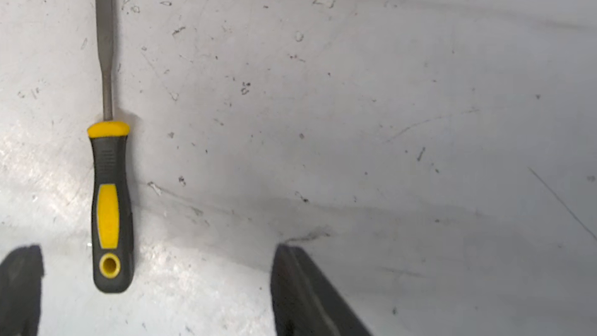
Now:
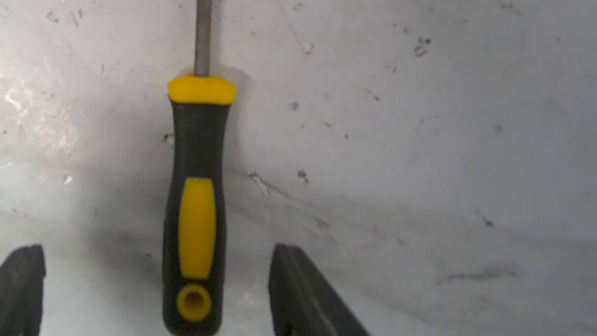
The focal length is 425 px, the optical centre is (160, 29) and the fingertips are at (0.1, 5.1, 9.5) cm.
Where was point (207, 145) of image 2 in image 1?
[111, 162]
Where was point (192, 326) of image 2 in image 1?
[110, 282]
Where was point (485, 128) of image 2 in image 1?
[293, 136]
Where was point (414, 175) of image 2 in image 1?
[252, 173]
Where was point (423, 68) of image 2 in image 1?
[248, 101]
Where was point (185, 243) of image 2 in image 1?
[102, 226]
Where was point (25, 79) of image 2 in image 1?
[6, 135]
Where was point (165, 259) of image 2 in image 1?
[92, 240]
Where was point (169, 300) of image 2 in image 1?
[95, 266]
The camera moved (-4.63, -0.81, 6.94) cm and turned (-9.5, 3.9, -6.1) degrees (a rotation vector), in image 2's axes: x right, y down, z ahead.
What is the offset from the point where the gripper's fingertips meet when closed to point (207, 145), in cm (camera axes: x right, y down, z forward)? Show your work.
In image 1: (111, 162)
Lens distortion: small
Without the rotation = (111, 162) rotated by (9.5, -3.9, 6.1) degrees = (74, 82)
Shift in x = 74 - 207 = -133 px
Pixels from centre = 74 - 160 = -86 px
Depth = (focal length * move right - pixels from centre * move ahead) / shift = (425 * (-4.63) - (-86) * 6.94) / (-133) = (-1967.75 - (-596.84)) / (-133) = -1370.91 / (-133) = 10.3 cm
Right of the camera ~ 1.1 cm
Down from the camera ~ 2.6 cm
Offset = (right, down, depth) - fingertips = (1.1, 2.6, 10.3) - (0.1, 5.1, 9.5) = (1.0, -2.5, 0.8) cm
Would closing now pinch that exact spot? no
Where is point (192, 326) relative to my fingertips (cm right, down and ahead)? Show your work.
In image 1: (110, 282)
Lens distortion: small
Without the rotation = (110, 282) rotated by (9.5, -3.9, 6.1) degrees = (64, 189)
Shift in y = 189 - 326 = -137 px
Pixels from centre = 189 - 29 = 160 px
Depth = (focal length * move down - pixels from centre * move ahead) / shift = (425 * (-0.81) - 160 * 6.94) / (-137) = (-344.25 - 1110.4) / (-137) = -1454.65 / (-137) = 10.6 cm
Right of the camera ~ 0.8 cm
Down from the camera ~ 6.9 cm
Offset = (right, down, depth) - fingertips = (0.8, 6.9, 10.6) - (0.1, 5.1, 9.5) = (0.7, 1.8, 1.1) cm
Would closing now pinch that exact spot? no
